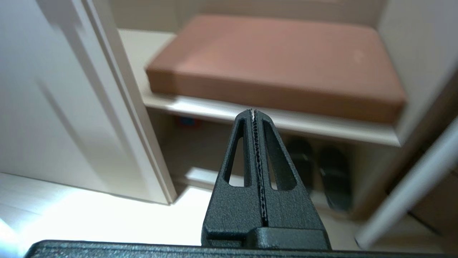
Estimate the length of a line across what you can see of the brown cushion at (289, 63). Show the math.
Physical span ≈ 66.1 cm
Edge pixels: (165, 47), (397, 77)
Span in the image = sqrt((397 - 165)^2 + (77 - 47)^2) = 234 px
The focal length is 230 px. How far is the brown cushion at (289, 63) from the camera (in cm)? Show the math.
Distance = focal length * physical span / span in the image = 230 * 66.1 / 234 = 65.0 cm
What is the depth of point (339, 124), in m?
0.591
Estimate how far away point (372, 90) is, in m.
0.546
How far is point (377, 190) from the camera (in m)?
0.673
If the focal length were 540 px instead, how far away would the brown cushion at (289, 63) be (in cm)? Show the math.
Distance = focal length * physical span / span in the image = 540 * 66.1 / 234 = 152.5 cm
